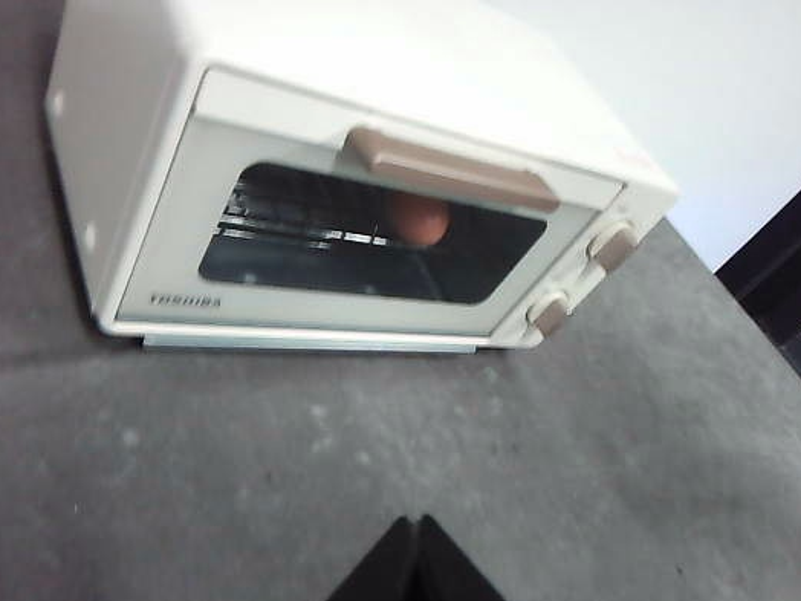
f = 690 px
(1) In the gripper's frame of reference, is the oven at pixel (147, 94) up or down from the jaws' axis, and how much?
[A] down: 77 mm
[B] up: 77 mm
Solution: B
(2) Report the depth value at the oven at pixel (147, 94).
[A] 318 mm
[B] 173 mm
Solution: A
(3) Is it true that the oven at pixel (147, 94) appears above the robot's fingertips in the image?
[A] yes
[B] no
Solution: A
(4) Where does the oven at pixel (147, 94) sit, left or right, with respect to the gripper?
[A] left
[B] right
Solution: A
